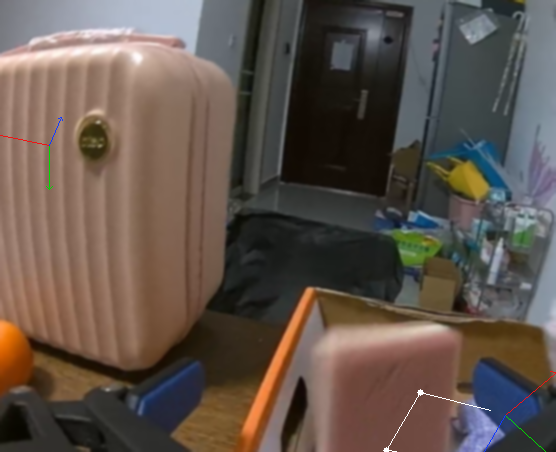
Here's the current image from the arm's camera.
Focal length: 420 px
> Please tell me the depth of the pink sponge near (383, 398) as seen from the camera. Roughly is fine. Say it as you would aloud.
one hundred sixteen millimetres
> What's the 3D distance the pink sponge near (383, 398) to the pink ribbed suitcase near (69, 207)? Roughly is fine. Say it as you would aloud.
two hundred thirty millimetres
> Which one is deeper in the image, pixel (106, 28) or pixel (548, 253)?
pixel (106, 28)
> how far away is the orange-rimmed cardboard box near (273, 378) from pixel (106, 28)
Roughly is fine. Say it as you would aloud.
two thousand nine hundred twelve millimetres
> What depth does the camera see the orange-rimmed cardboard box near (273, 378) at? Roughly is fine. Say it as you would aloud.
two hundred seven millimetres
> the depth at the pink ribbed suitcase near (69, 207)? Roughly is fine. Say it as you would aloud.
two hundred fifty-seven millimetres
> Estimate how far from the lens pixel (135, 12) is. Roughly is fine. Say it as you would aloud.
two thousand three hundred ninety-six millimetres
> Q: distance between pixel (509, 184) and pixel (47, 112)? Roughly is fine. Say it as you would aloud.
two thousand seventy-seven millimetres
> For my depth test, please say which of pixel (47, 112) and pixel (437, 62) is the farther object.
pixel (437, 62)
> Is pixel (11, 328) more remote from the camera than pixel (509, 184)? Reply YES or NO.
NO
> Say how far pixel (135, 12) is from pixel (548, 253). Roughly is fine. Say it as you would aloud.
two thousand seven hundred sixteen millimetres
